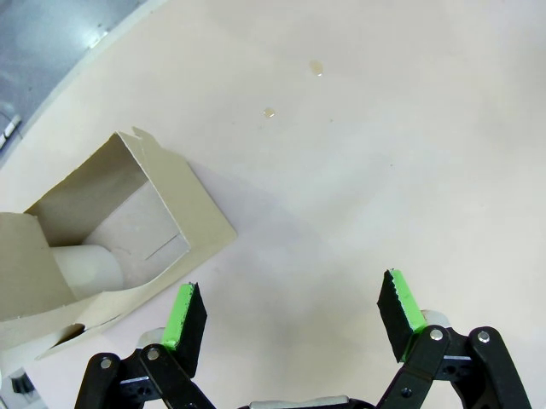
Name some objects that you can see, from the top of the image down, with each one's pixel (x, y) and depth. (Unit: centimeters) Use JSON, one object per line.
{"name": "cardboard box", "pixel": [135, 198], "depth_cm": 26.1}
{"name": "white cylinder", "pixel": [89, 271], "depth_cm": 21.7}

